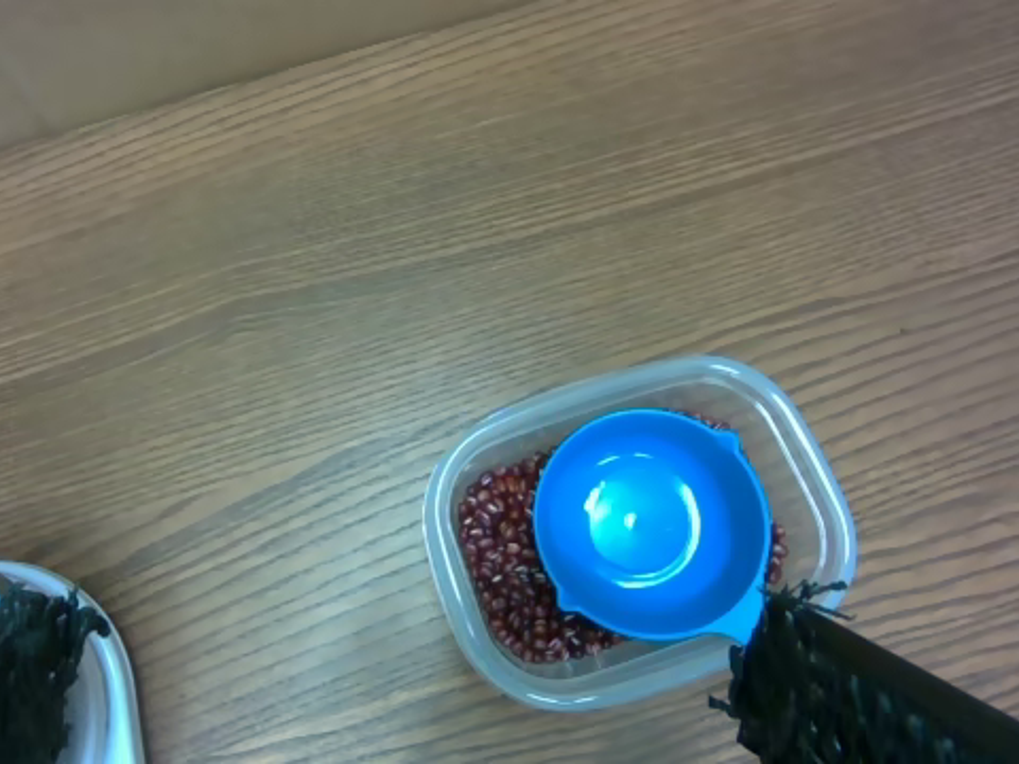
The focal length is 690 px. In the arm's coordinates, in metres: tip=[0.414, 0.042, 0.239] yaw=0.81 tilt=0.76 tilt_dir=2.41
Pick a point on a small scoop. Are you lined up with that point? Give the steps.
Small scoop: at (648, 521)
Where the gripper would land, going straight down: (436, 618)
Gap right in the image ≈ 0.090 m
Gap up in the image ≈ 0.040 m
Image right, in the arm's axes = (cos(yaw), sin(yaw)) = (cos(0.81), sin(0.81)) = (0.689, 0.724)
Image up, in the arm's axes = (-sin(yaw), cos(yaw)) = (-0.724, 0.689)
Move = gap right * image right + gap up * image up = 0.090 * (0.689, 0.724) + 0.040 * (-0.724, 0.689) = (0.033, 0.093) m
Target = tip + move = (0.414, 0.042) + (0.033, 0.093) = (0.447, 0.135) m
Distance to move = sqrt(0.033^2 + 0.093^2) = 0.099 m
Lined up (within 0.02 m)? 0.099 >= 0.02, so no
